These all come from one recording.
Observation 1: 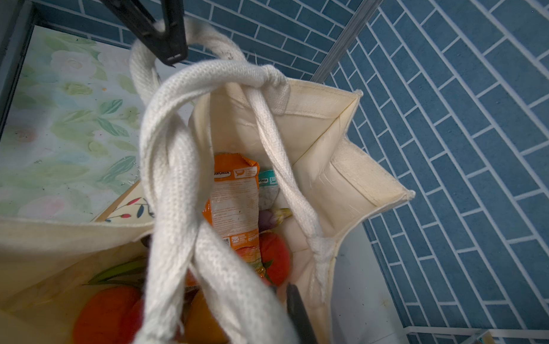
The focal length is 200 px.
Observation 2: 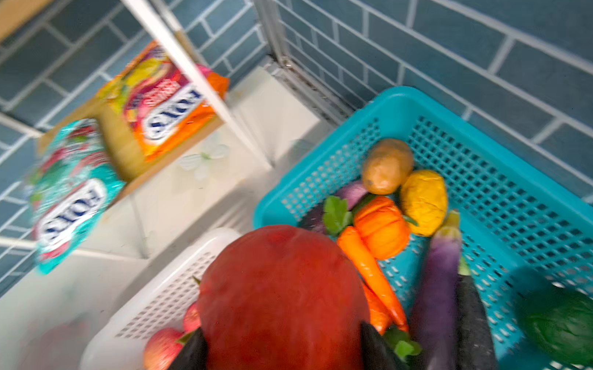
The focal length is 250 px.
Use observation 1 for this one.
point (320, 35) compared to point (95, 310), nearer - point (95, 310)
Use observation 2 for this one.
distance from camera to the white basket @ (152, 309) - 321 millimetres
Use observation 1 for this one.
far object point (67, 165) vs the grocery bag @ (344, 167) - point (67, 165)
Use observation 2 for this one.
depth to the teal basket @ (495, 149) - 278 millimetres
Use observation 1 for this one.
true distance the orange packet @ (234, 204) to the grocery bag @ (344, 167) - 123 millimetres
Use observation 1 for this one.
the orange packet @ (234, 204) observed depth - 224 millimetres
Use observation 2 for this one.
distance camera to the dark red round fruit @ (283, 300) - 75 millimetres
